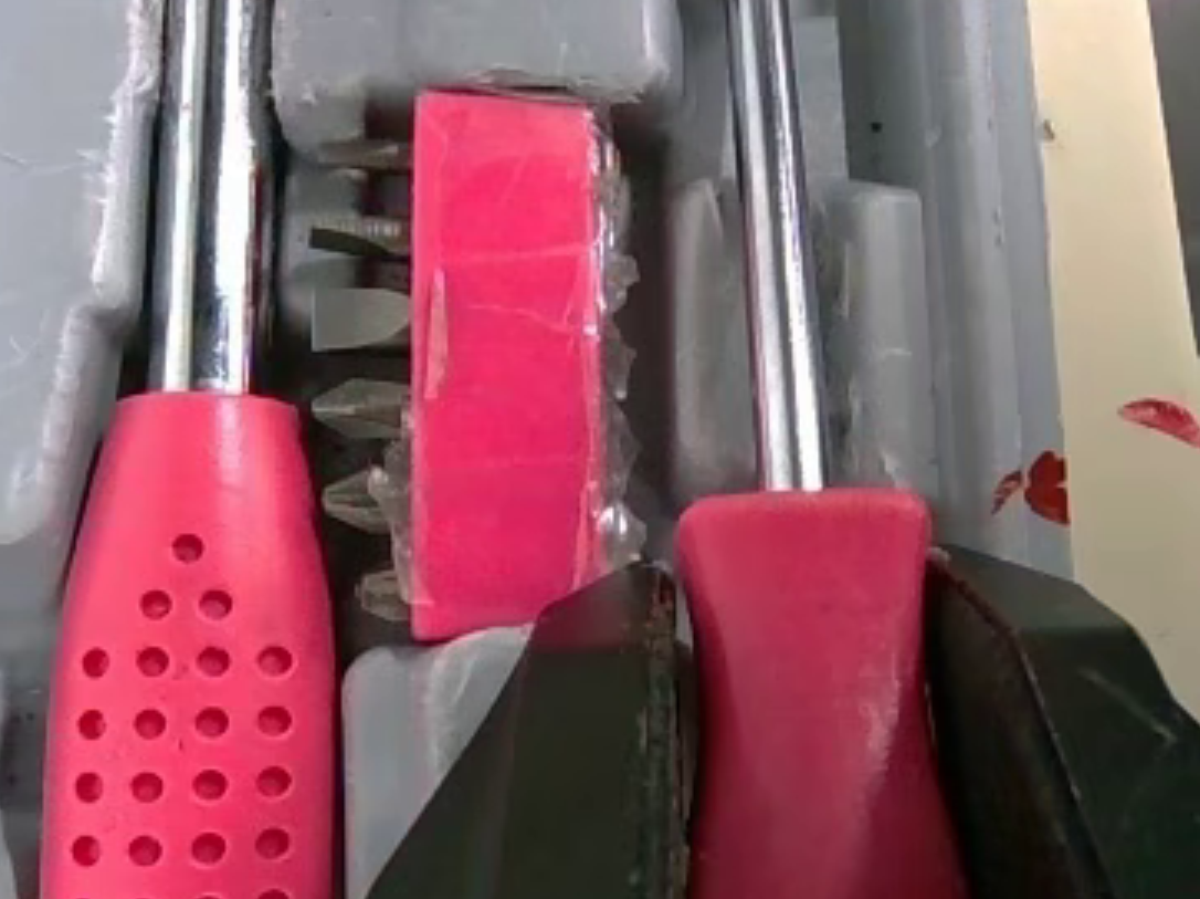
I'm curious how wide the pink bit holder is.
1.5 cm.
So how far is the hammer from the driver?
4.9 cm.
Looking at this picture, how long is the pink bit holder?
4.5 cm.
